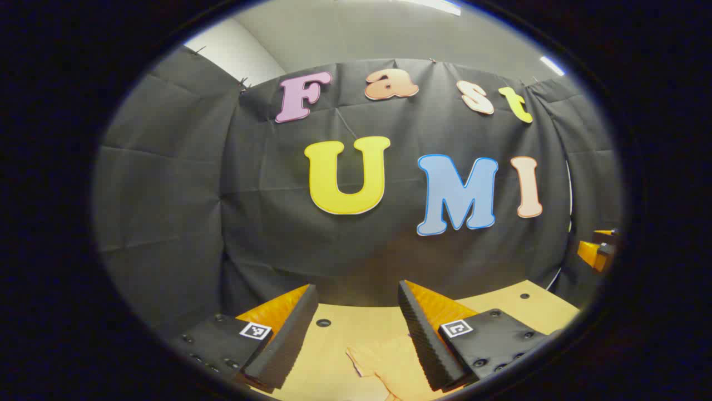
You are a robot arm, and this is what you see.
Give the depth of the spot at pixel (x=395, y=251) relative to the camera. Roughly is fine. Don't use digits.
Six hundred sixty-three millimetres
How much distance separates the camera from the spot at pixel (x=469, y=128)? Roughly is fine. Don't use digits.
Seven hundred three millimetres
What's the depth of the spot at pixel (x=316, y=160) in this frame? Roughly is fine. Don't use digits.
Seven hundred fifty-two millimetres
